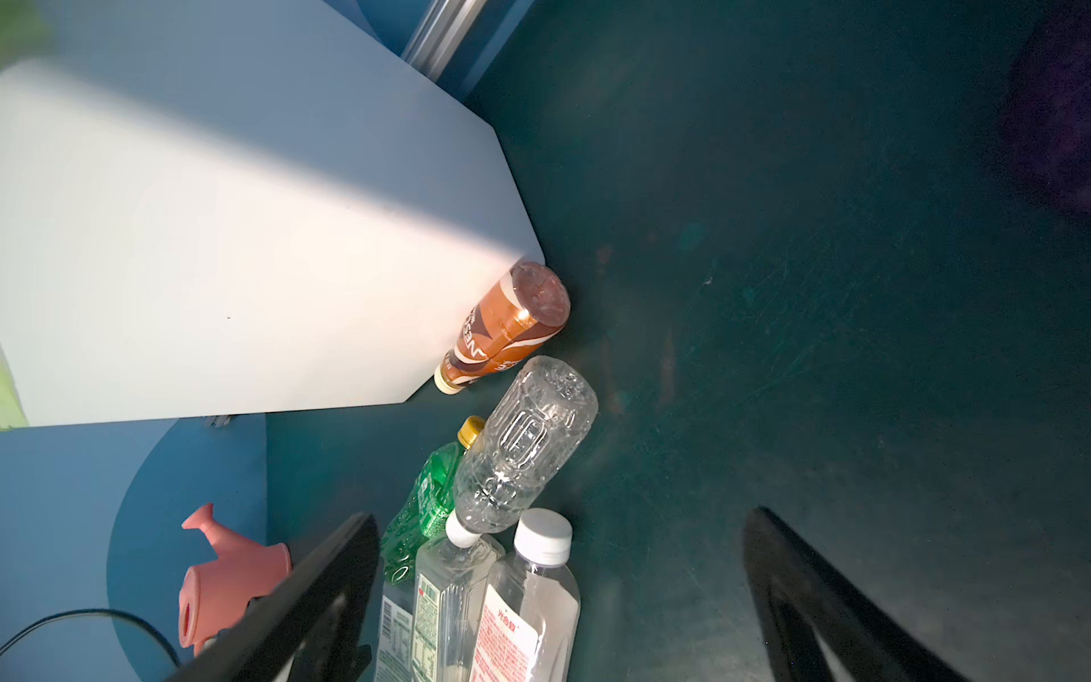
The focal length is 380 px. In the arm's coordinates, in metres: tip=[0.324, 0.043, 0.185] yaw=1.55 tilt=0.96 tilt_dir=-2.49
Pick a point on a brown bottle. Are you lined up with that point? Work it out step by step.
Brown bottle: at (520, 314)
Where the gripper would land, going straight down: (740, 462)
Gap right in the image: about -0.119 m
Gap up in the image: about 0.091 m
Image right, in the arm's axes = (cos(yaw), sin(yaw)) = (cos(1.55), sin(1.55)) = (0.021, 1.000)
Image up, in the arm's axes = (-sin(yaw), cos(yaw)) = (-1.000, 0.021)
Move = gap right * image right + gap up * image up = -0.119 * (0.021, 1.000) + 0.091 * (-1.000, 0.021) = (-0.093, -0.117) m
New position = tip + move = (0.324, 0.043) + (-0.093, -0.117) = (0.231, -0.074) m
Distance to move = sqrt((-0.093)^2 + (-0.117)^2) = 0.149 m
Lined up (within 0.02 m)? 0.149 >= 0.02, so no
